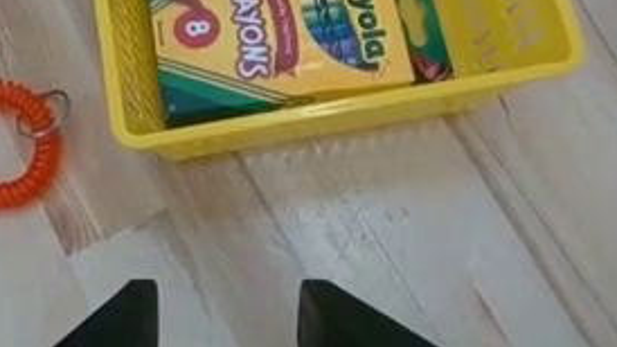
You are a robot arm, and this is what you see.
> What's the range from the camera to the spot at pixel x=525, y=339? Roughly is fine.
It's roughly 28 centimetres from the lens.
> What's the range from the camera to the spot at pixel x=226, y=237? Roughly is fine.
It's roughly 28 centimetres from the lens.
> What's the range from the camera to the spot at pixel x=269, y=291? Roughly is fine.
It's roughly 28 centimetres from the lens.
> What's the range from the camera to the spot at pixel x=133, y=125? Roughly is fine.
It's roughly 24 centimetres from the lens.
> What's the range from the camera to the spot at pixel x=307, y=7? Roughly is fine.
It's roughly 30 centimetres from the lens.
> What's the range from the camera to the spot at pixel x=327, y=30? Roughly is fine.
It's roughly 30 centimetres from the lens.
